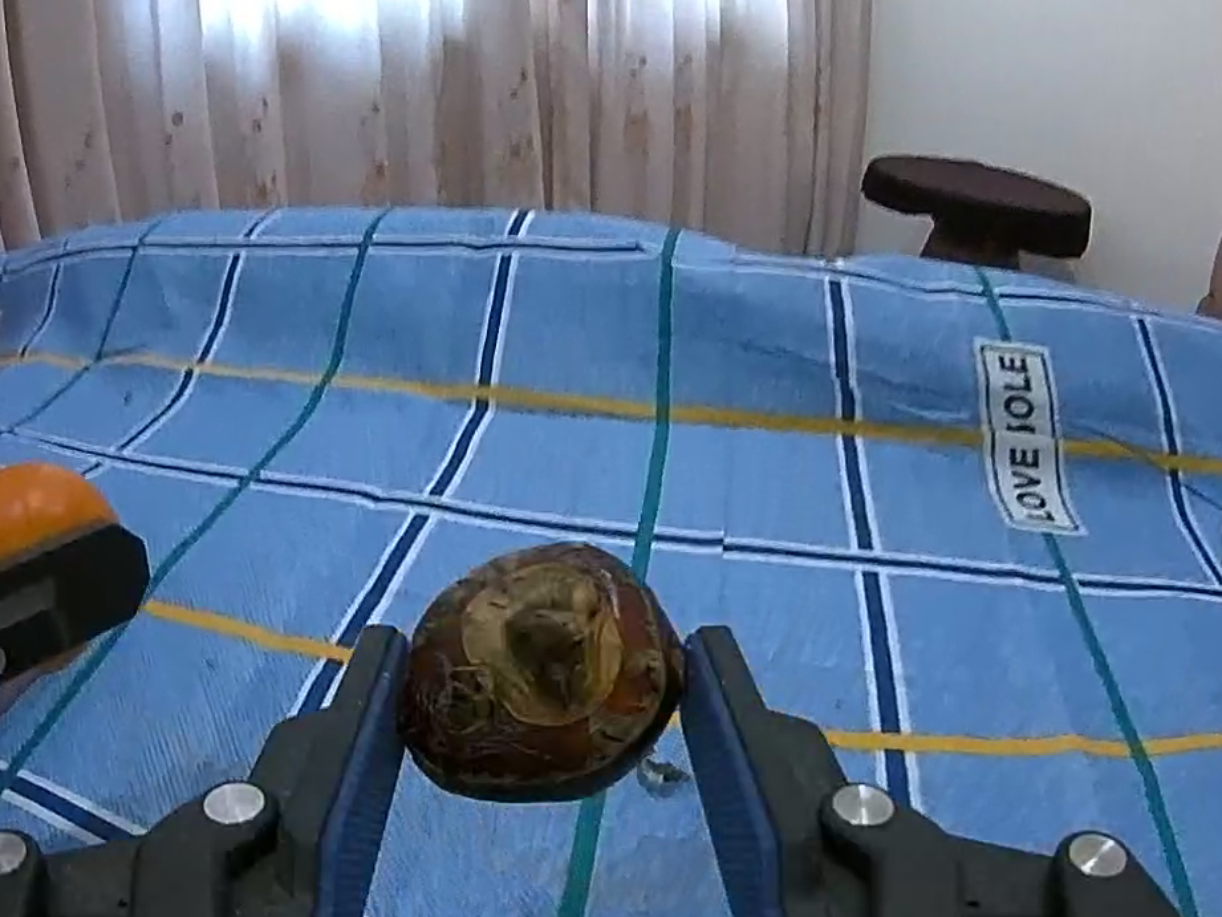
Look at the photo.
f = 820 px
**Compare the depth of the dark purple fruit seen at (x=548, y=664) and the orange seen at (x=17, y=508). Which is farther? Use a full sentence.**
Checking the dark purple fruit seen at (x=548, y=664) against the orange seen at (x=17, y=508), the farther from the camera turns out to be the orange.

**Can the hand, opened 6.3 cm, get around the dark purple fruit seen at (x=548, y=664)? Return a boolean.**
true

